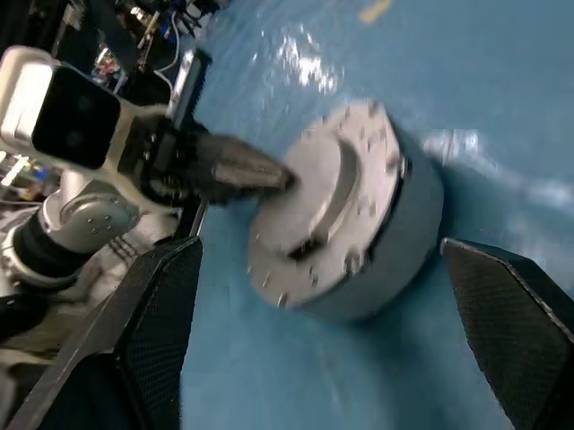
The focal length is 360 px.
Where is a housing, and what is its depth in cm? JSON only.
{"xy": [407, 233], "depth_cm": 12.3}
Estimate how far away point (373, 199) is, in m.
0.120
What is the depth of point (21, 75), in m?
0.143
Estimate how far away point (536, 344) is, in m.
0.064
